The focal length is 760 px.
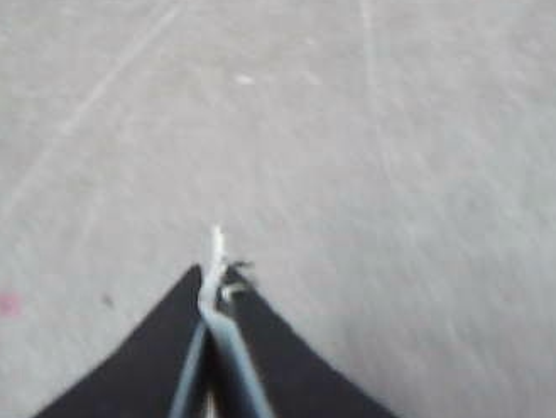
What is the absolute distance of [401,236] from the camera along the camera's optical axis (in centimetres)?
29.2

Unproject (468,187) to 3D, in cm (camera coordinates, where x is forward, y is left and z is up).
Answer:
(30.9, -7.5, 0.9)

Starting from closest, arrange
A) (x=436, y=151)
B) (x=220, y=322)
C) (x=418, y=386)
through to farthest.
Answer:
(x=220, y=322), (x=418, y=386), (x=436, y=151)

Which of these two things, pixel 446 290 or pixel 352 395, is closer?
pixel 352 395

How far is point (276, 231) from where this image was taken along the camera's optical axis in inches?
11.53

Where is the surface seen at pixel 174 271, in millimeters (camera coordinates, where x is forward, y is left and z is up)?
(280, 38, -23)

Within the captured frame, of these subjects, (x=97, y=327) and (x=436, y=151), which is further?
(x=436, y=151)

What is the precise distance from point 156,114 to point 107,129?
0.023 m

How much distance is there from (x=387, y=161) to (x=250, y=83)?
0.077 m

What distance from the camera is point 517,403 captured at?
9.78 inches

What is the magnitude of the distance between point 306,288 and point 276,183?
2.05 inches

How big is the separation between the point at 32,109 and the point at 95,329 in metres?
0.126

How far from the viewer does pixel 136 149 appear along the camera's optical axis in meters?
0.323

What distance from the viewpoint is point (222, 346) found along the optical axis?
11.2 centimetres

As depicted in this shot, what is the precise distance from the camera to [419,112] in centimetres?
33.9

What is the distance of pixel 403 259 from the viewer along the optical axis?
0.284 metres

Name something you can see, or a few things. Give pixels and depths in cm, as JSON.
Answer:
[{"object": "table", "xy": [472, 71], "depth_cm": 35.7}]

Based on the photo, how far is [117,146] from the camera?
32.3 centimetres
